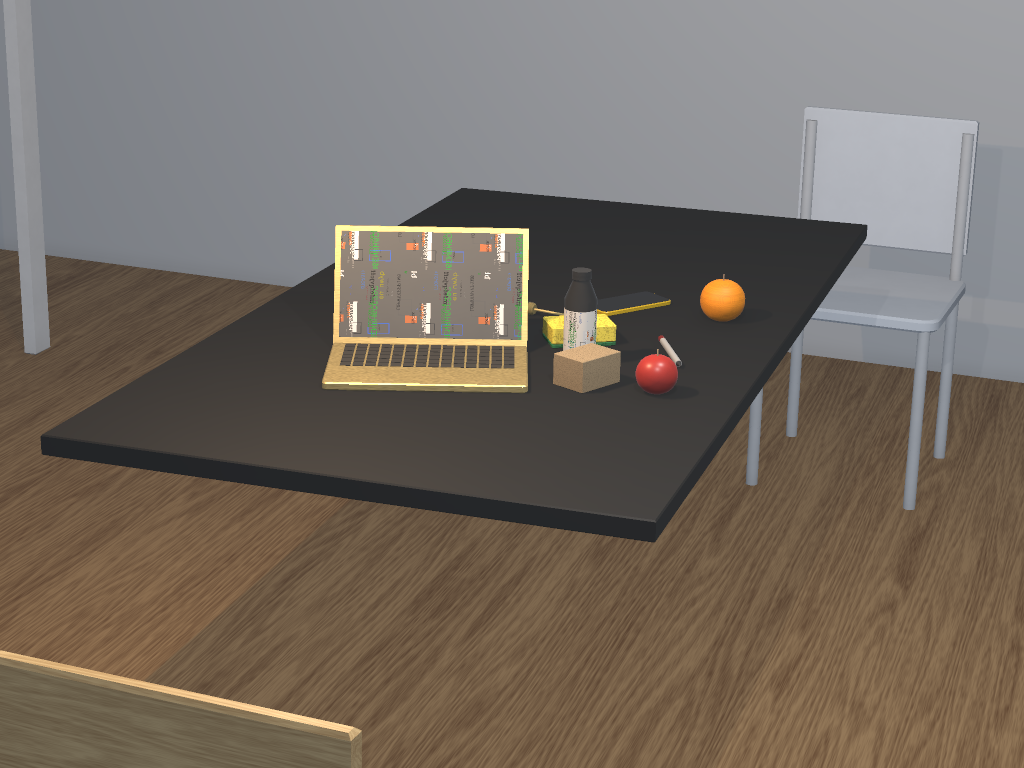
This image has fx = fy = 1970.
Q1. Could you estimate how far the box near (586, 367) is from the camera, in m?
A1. The scene depth at the box near (586, 367) is 2.89 m.

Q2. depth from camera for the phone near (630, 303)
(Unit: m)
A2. The camera is separated from the phone near (630, 303) by 3.34 m.

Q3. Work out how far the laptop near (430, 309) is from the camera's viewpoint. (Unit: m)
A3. From the lens, the laptop near (430, 309) is about 3.08 m away.

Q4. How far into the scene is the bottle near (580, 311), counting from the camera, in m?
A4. The camera sees the bottle near (580, 311) at a depth of 2.99 m.

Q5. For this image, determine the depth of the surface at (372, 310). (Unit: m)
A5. The depth of the surface at (372, 310) is 3.08 m.

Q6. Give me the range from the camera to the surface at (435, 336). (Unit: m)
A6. From where the picture was taken, the surface at (435, 336) is about 3.08 m away.

